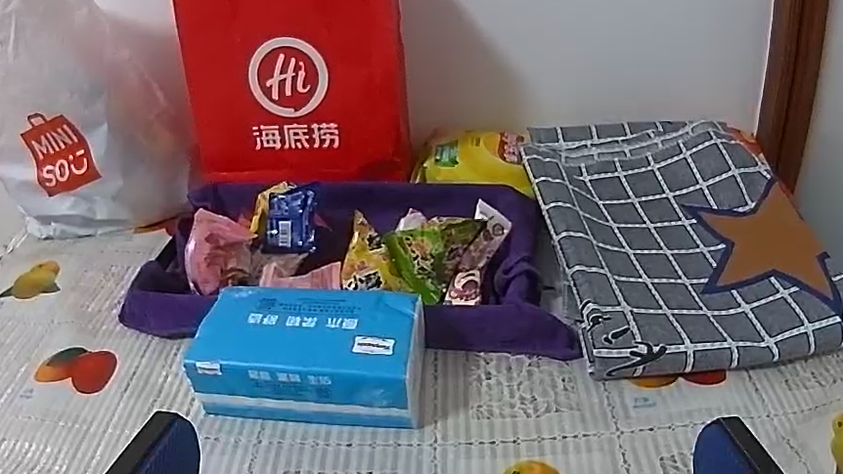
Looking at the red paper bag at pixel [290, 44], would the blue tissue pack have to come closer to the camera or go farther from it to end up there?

farther

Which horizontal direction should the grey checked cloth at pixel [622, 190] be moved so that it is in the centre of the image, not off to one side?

left

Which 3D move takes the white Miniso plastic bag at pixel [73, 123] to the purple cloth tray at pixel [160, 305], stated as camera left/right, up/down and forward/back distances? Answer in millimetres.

right 153, down 178 and back 75

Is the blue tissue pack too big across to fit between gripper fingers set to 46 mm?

yes

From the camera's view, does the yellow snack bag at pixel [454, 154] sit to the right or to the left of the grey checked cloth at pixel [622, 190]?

left

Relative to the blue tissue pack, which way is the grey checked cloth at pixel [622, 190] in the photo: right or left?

right

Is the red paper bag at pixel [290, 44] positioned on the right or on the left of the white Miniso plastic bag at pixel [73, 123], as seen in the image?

right

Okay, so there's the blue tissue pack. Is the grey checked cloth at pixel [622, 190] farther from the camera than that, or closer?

farther

